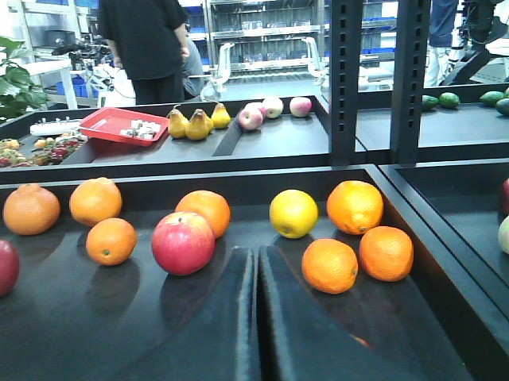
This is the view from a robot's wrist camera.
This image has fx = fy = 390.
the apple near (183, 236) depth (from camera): 57 centimeters.
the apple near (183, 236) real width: 9 centimeters.
